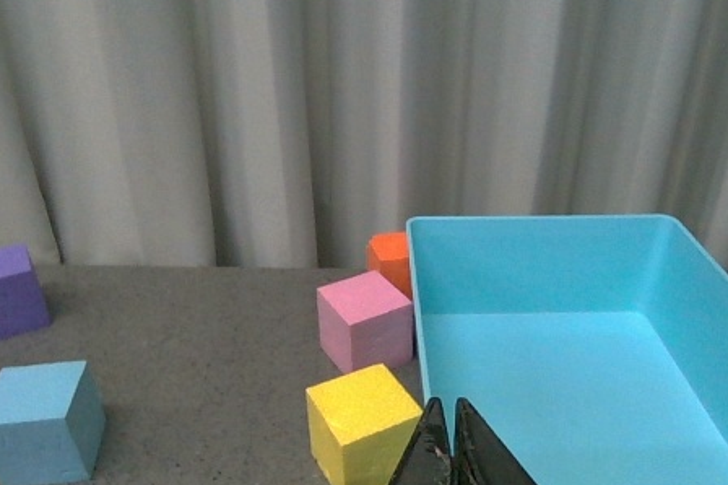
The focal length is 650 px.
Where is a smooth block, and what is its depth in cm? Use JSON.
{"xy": [43, 420], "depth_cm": 41.4}
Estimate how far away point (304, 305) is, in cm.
64.2
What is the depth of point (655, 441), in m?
0.48
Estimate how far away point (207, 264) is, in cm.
71.7
